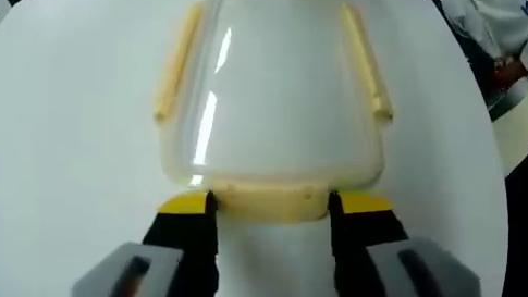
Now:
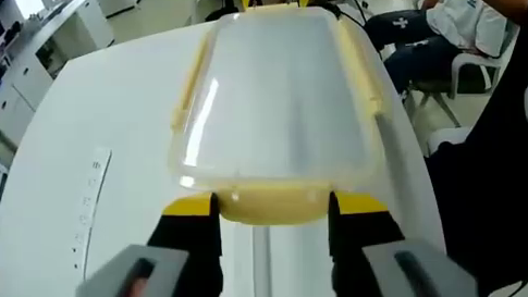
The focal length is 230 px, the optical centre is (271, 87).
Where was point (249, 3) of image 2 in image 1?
moved
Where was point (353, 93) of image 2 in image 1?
moved
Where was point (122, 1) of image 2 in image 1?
out of view
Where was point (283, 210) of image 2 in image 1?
moved
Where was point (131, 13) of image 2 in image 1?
out of view
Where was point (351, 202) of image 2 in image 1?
on the gripper
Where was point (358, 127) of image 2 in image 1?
moved
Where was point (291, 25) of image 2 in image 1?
moved
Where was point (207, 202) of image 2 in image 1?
on the gripper
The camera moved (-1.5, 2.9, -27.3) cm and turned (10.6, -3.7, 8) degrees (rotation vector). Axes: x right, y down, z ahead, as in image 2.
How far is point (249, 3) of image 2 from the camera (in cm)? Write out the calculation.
Match in image 1: it moved, so can't triangulate
Estimated depth ≈ 25.9 cm
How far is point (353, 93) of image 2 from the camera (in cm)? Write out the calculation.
Match in image 1: it moved, so can't triangulate
Estimated depth ≈ 16.7 cm
